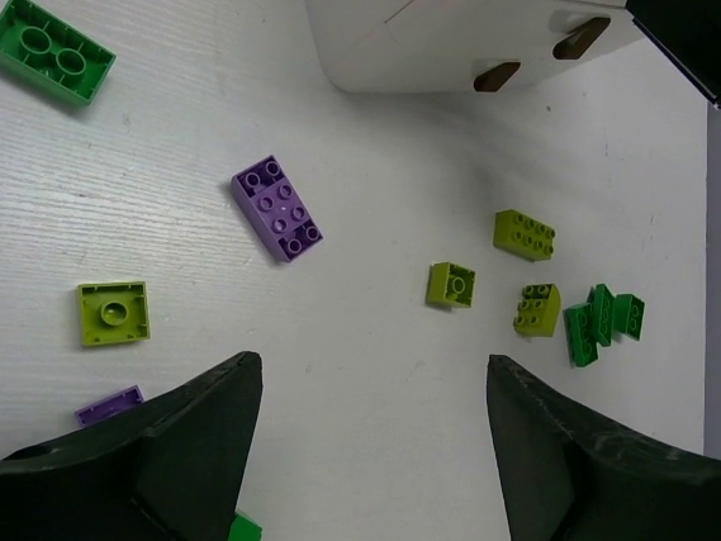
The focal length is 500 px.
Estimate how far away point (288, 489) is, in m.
0.341
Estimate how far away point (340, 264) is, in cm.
36.9
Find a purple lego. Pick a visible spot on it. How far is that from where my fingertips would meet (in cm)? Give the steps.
Where the fingertips would meet: pixel (371, 365), depth ≈ 14.9 cm
Purple lego: pixel (267, 199), depth ≈ 31.6 cm
Forward = object depth − fingertip depth = 31.6 − 14.9 = 16.7 cm
Right of the fingertips ≈ -7.2 cm
Down from the fingertips ≈ -8.6 cm
Total distance = √(forward² + right² + down²) = √(16.7² + (-7.2)² + (-8.6)²) = 20.1 cm
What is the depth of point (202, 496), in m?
0.103
